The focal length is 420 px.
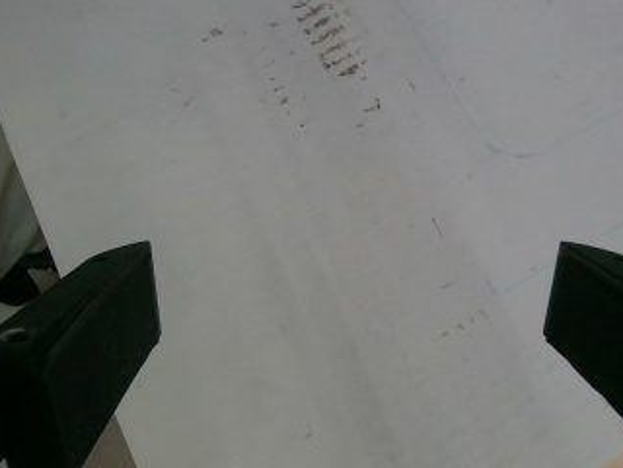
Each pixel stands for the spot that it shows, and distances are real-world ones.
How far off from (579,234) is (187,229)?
0.269 m

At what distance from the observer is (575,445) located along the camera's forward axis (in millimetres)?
265

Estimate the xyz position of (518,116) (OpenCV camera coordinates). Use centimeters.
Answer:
(15.3, -8.7, 30.9)

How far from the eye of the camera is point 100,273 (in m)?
0.078

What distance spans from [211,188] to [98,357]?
22.4 centimetres

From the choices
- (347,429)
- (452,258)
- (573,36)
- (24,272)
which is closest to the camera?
(347,429)

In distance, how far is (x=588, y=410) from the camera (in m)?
0.270

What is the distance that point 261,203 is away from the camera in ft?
0.937

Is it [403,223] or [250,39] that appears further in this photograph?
[250,39]

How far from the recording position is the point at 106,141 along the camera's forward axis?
11.40 inches

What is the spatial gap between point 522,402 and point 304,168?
0.209m

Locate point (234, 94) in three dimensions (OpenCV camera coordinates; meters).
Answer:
(-0.055, -0.099, 0.301)

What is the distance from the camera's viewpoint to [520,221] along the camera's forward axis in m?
0.293

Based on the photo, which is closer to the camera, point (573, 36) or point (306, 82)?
point (306, 82)

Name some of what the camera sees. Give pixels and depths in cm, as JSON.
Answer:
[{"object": "smudges", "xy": [329, 32], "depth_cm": 31.5}]

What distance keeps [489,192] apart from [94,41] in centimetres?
30.3

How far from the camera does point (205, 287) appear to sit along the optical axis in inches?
10.74

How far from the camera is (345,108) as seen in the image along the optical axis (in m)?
0.303
